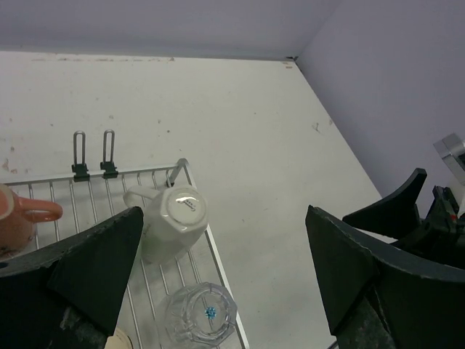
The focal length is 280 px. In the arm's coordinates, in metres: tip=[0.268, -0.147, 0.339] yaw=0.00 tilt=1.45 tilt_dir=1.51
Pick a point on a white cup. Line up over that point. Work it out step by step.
White cup: pixel (175, 214)
Spot straight below the gripper: (127, 314)
Error right in the image: about 0.013 m
Error up in the image: about 0.084 m
Image right, in the arm's axes = (cos(yaw), sin(yaw)) = (cos(0.00), sin(0.00)) = (1.000, 0.000)
Image up, in the arm's axes = (-sin(yaw), cos(yaw)) = (0.000, 1.000)
Move = error right * image right + error up * image up = 0.013 * (1.000, 0.000) + 0.084 * (0.000, 1.000) = (0.013, 0.084) m
Target = tip + move = (0.268, -0.147) + (0.013, 0.084) = (0.281, -0.063) m
Length of the move = sqrt(0.013^2 + 0.084^2) = 0.085 m
Lined up already (within 0.02 m)? 0.085 >= 0.02, so no
